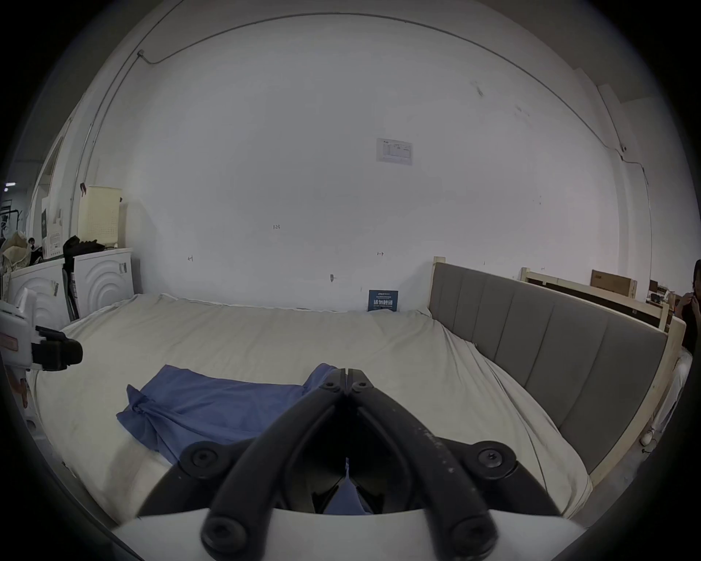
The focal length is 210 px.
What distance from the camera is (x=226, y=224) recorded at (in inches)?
43.88

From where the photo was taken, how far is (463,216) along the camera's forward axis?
117.8 centimetres

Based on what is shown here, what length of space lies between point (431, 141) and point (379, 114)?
375mm

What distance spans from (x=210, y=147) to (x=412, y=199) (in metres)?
1.396

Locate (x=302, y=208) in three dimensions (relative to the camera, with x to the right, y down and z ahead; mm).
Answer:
(-277, -417, 1129)

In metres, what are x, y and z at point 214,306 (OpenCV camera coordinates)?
(-0.784, 0.145, 1.023)

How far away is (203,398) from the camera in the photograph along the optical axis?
1.221ft

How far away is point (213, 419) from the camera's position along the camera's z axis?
1.054ft

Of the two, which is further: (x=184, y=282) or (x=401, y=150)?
(x=184, y=282)

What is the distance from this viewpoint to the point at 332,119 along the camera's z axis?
3.372 feet

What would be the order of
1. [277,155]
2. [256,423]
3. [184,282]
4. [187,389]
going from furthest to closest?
[184,282] > [277,155] > [187,389] > [256,423]

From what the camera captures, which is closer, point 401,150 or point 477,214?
point 401,150

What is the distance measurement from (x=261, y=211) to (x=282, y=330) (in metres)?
0.726

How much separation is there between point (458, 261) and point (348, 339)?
2.980 feet

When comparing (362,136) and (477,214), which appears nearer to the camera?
(362,136)

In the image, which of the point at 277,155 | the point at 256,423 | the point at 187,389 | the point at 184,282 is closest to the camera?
the point at 256,423

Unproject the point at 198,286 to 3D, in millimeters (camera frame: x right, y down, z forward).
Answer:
(-1044, 37, 1169)

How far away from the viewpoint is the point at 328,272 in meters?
1.203

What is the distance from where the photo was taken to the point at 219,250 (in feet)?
3.739

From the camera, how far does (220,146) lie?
1008 millimetres

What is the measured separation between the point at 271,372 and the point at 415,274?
3.224 ft

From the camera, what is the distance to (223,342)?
25.70 inches

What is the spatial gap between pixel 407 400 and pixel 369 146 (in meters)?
1.273
